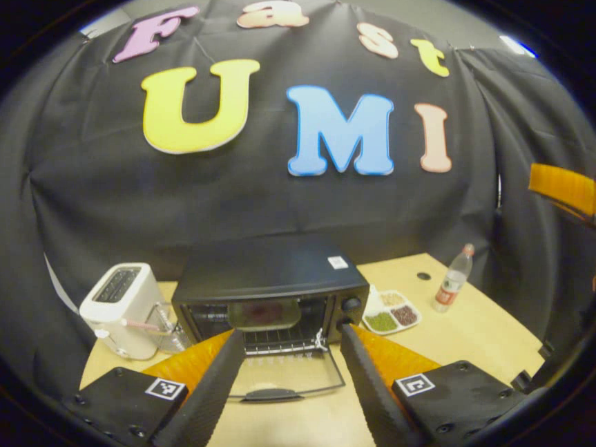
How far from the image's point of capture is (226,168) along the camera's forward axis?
56.6 cm

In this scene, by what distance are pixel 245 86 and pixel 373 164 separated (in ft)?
1.574

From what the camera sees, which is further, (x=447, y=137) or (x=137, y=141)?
(x=447, y=137)

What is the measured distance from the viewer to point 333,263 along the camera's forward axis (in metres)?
0.435

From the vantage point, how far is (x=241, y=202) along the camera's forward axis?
1.995 feet

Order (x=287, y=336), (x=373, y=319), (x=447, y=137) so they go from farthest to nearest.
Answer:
(x=447, y=137) > (x=373, y=319) > (x=287, y=336)

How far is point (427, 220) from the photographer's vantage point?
0.791 metres

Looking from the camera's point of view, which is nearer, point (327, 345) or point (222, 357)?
point (222, 357)

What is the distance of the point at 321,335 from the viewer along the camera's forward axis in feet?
1.299

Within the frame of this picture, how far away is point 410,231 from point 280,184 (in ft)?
1.782

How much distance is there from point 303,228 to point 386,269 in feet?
1.140

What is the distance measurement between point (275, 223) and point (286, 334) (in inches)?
14.01

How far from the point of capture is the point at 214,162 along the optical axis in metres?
0.551

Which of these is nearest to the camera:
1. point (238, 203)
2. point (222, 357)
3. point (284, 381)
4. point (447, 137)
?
point (222, 357)

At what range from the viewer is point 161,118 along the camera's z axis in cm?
46.4

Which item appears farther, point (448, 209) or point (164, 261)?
point (448, 209)

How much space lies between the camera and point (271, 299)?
1.097ft

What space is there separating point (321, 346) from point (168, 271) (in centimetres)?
54.8

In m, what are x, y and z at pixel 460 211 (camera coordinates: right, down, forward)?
(0.761, -0.075, 0.829)

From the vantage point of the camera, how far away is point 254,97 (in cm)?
52.3

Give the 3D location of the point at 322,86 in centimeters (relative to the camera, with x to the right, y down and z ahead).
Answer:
(8.2, -47.6, 54.8)

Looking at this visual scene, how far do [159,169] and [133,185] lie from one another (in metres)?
0.098

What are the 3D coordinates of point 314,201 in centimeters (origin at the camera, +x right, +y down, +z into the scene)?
(5.0, -7.6, 65.9)
